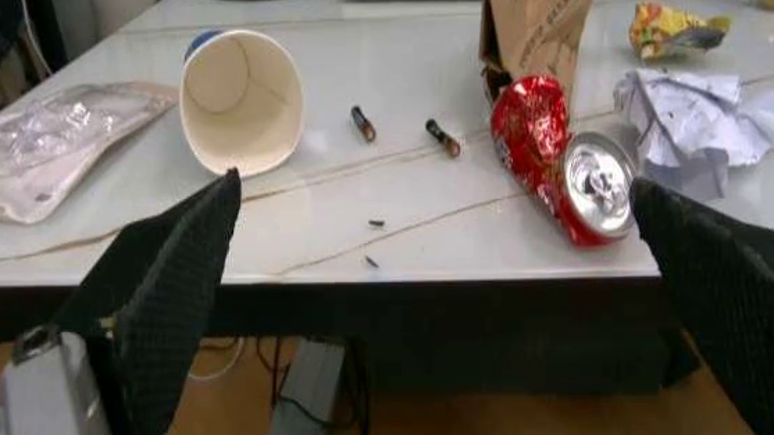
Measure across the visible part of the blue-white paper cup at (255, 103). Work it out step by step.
Actual span ≈ 9.0 cm
Opposite edges: (179, 103), (303, 103)
Span in pixels = 303 - 179 = 124 px
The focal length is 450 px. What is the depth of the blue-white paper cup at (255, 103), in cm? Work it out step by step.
Distance = focal length · actual span / span in pixels = 450 · 9.0 / 124 = 32.7 cm
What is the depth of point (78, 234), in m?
0.293
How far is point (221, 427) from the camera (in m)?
1.090
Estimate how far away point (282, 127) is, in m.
0.371
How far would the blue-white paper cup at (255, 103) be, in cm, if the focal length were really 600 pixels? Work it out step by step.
Distance = focal length · actual span / span in pixels = 600 · 9.0 / 124 = 43.5 cm
